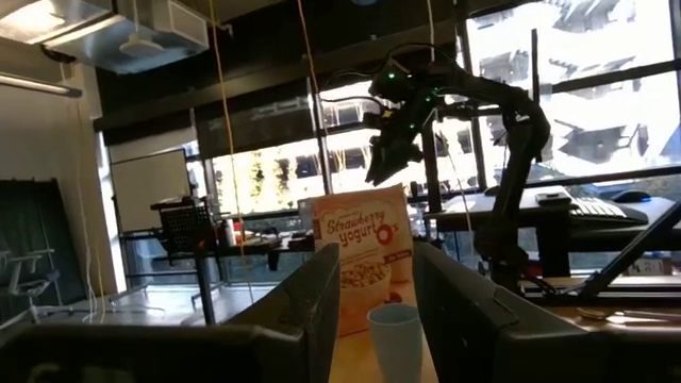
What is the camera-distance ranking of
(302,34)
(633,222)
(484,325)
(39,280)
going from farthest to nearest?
(39,280)
(302,34)
(633,222)
(484,325)

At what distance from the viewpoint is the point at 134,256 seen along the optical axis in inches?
170.45

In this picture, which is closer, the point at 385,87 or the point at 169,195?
the point at 385,87

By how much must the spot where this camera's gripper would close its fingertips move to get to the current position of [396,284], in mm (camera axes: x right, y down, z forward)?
(93, 156, 564)

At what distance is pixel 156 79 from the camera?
4020 mm

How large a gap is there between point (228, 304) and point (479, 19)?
3.626 meters

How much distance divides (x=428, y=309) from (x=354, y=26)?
364.9 centimetres

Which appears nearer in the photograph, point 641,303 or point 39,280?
point 641,303

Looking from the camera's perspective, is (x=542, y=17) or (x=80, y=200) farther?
(x=80, y=200)

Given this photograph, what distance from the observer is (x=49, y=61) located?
390.8 cm

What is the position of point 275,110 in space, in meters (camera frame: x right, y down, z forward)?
(-0.748, -0.924, 3.750)

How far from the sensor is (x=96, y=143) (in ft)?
14.109

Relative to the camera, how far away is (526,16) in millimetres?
2937

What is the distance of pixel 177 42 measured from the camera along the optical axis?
3401 mm

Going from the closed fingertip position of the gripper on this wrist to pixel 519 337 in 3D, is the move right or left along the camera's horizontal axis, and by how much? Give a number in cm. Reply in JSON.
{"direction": "right", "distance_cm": 1.7}

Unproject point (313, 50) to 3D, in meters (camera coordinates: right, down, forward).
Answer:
(-0.308, -1.460, 3.473)

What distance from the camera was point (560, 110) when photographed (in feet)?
9.801

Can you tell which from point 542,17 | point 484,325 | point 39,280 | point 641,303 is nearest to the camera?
point 484,325

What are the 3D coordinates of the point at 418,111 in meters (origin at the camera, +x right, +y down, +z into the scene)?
(0.142, -0.159, 0.654)

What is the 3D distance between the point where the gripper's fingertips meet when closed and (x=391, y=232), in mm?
572

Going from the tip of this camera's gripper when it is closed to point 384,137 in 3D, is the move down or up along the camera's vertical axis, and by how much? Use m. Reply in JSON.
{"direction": "up", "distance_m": 0.129}

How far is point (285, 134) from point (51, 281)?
3.206 m

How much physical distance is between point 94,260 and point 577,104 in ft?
18.065

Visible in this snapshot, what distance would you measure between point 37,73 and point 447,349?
17.229 ft

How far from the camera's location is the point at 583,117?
2938mm

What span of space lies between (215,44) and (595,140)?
12.353 ft

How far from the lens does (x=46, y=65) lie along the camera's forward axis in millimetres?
3873
